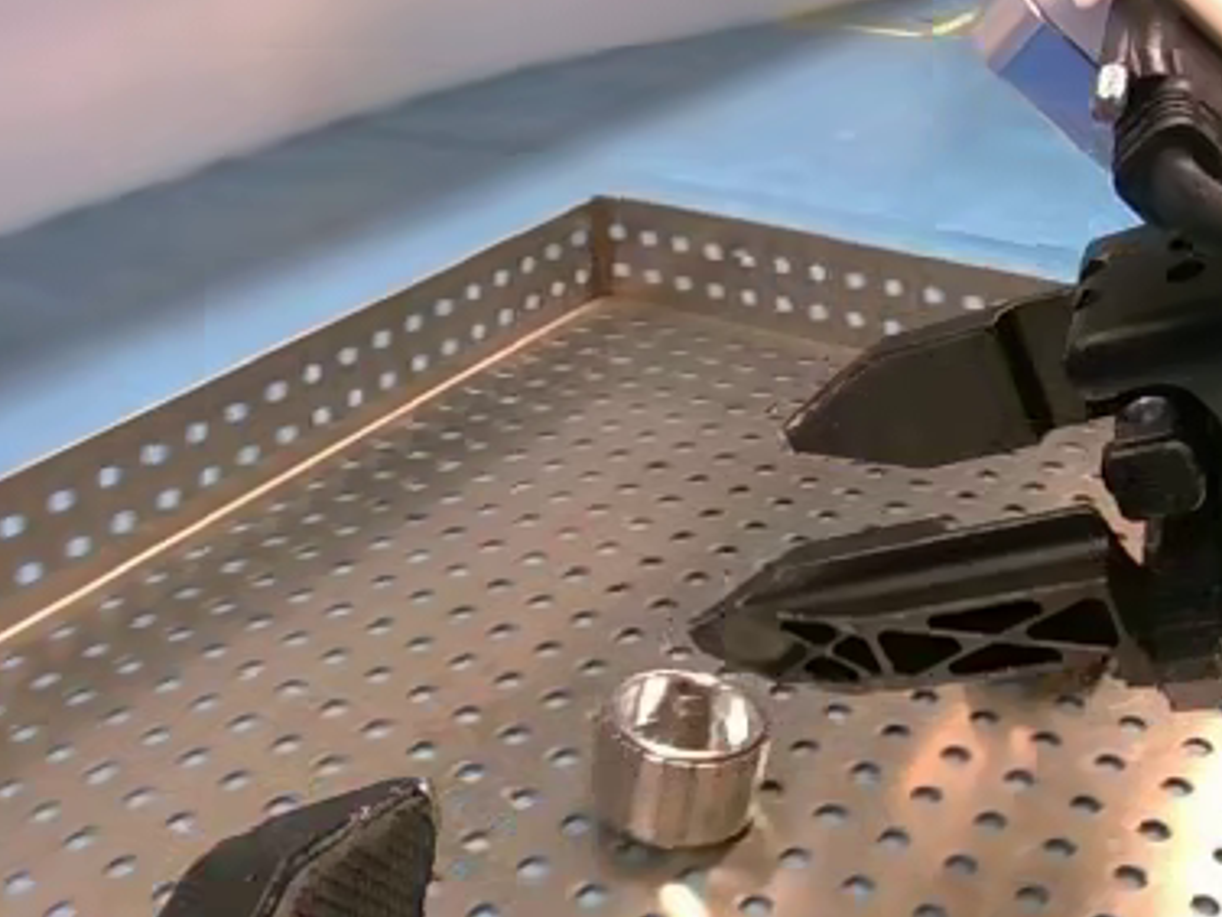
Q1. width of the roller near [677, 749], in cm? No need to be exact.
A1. 3 cm

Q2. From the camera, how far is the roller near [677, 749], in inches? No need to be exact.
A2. 10 in

